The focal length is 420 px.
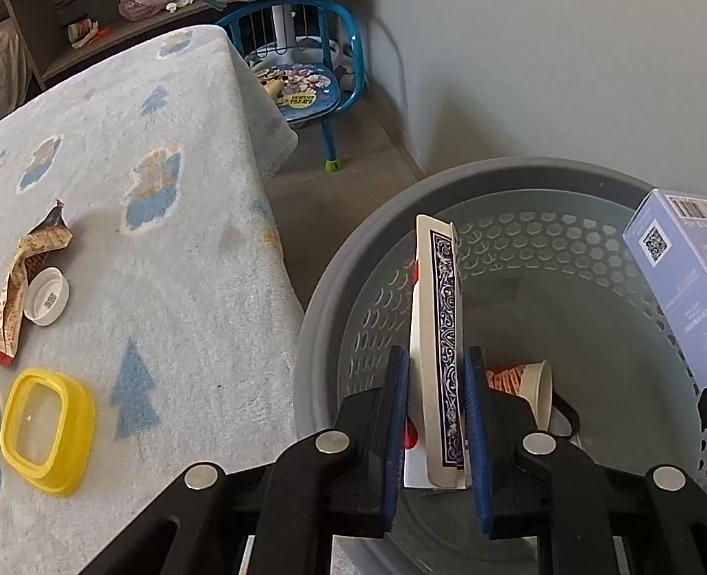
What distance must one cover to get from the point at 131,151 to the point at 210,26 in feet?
0.891

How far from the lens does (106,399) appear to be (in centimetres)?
19.7

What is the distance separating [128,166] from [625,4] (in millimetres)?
436

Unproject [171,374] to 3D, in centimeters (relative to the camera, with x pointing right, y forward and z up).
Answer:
(-9.6, 20.2, -4.5)

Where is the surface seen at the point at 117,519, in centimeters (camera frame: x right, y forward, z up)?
(-12.2, 16.2, -11.3)

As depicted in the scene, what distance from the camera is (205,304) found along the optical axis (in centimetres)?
22.3

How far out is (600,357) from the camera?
302 millimetres

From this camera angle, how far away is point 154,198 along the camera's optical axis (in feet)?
0.911

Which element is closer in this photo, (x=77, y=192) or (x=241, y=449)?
(x=241, y=449)

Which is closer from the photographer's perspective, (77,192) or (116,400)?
(116,400)

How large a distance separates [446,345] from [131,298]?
20.0cm

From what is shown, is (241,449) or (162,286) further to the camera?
(162,286)

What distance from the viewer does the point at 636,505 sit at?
0.057m

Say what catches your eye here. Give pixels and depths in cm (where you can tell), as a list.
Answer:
- paper cup (535, 389)
- blanket-covered table (171, 290): 23.1 cm
- playing-card box (439, 341): 11.6 cm
- yellow lid (44, 431)
- grey perforated trash basket (320, 305): 18.0 cm
- brown wrapper (22, 290)

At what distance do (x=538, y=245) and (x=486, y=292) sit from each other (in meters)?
0.054

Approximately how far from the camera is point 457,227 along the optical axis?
9.51 inches

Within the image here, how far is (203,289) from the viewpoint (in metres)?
0.229

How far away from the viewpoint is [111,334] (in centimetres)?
21.9
